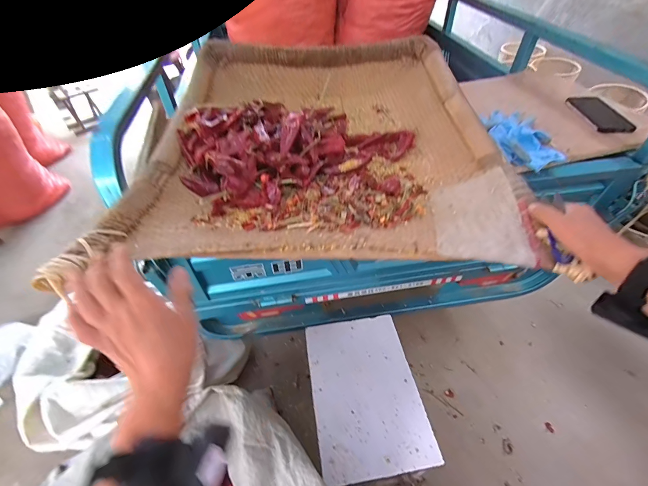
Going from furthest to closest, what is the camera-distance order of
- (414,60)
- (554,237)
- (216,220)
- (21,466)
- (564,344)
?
1. (564,344)
2. (21,466)
3. (414,60)
4. (216,220)
5. (554,237)

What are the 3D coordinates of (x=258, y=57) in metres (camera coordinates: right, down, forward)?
(-0.157, -0.441, 0.745)

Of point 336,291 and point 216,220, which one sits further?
point 336,291

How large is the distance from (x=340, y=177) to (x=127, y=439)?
1.586 feet

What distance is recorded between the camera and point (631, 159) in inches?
26.95

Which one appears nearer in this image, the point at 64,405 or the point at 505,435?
the point at 64,405

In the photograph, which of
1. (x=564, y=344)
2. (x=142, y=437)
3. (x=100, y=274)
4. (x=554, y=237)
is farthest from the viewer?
(x=564, y=344)

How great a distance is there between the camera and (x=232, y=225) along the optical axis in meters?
0.50

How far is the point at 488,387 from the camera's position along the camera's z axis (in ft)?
3.87

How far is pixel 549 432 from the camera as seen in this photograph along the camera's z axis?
1.08 meters

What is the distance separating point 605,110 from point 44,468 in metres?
2.00

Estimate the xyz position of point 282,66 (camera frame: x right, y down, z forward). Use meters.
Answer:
(-0.102, -0.434, 0.767)

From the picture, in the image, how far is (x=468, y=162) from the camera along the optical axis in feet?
1.89

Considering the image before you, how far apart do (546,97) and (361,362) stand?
0.94 meters

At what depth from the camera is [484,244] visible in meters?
0.44

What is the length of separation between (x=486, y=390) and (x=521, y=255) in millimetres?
973

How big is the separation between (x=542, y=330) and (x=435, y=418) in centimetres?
63.1

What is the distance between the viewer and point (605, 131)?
2.438ft

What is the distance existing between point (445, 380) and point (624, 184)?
849 millimetres

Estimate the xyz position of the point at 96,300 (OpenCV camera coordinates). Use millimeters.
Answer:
(-218, 55, 300)

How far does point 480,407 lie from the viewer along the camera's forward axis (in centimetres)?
113.6

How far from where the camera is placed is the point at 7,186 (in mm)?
1731

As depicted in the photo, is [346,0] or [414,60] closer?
[414,60]
